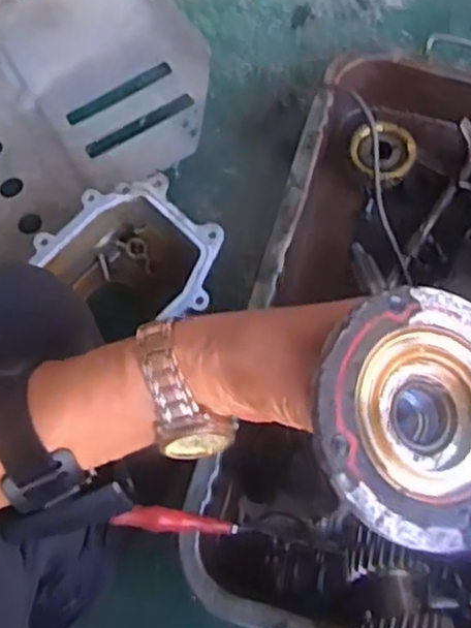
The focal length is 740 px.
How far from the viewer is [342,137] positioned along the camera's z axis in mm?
913

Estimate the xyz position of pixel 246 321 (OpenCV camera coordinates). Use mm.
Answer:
(6, 3, 355)

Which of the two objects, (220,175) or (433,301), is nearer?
(433,301)

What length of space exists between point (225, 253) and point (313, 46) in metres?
0.331

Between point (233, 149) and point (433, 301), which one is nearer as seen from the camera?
point (433, 301)

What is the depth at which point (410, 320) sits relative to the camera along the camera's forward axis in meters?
0.340

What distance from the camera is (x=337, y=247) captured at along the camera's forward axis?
86.4 cm

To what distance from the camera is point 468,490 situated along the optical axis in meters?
0.330

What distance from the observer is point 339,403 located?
1.047ft

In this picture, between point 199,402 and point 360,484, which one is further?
point 199,402

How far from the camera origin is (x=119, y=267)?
0.862m

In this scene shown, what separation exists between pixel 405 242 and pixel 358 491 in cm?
58.4

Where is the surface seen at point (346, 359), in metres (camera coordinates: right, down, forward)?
(0.049, 0.020, 0.325)

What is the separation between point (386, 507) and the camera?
12.37 inches

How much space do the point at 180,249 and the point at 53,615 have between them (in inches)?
15.12

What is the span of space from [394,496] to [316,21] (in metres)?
0.851

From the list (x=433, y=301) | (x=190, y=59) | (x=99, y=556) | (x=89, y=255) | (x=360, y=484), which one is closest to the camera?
(x=360, y=484)

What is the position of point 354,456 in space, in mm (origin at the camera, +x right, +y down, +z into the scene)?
(50, 59, 316)

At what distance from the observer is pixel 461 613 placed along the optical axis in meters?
0.765

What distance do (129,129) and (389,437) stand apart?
682mm

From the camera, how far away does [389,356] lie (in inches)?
13.24

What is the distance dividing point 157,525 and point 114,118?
0.505 metres

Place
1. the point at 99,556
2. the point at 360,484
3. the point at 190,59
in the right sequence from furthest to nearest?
1. the point at 190,59
2. the point at 99,556
3. the point at 360,484
